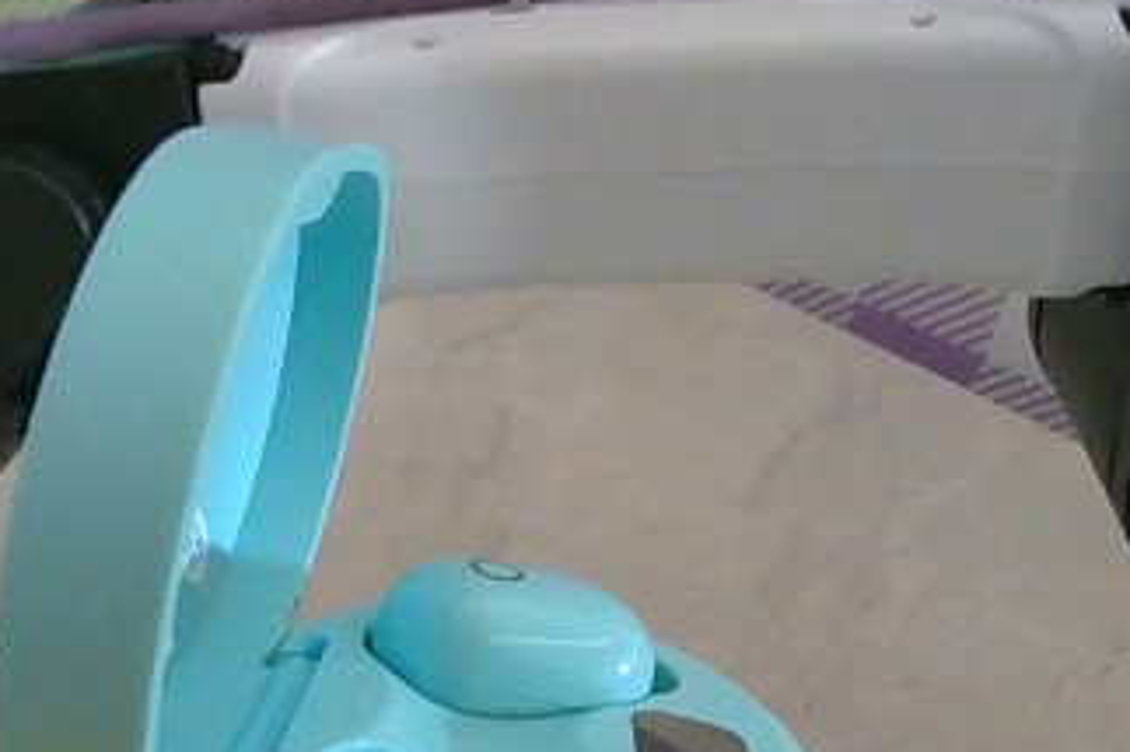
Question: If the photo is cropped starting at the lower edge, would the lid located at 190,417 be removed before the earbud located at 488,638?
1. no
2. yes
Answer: 1

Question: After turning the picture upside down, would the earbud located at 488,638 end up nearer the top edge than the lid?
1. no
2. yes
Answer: 2

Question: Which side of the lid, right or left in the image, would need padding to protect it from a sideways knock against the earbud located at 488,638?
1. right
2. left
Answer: 1

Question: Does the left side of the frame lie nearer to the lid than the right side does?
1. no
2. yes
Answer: 2

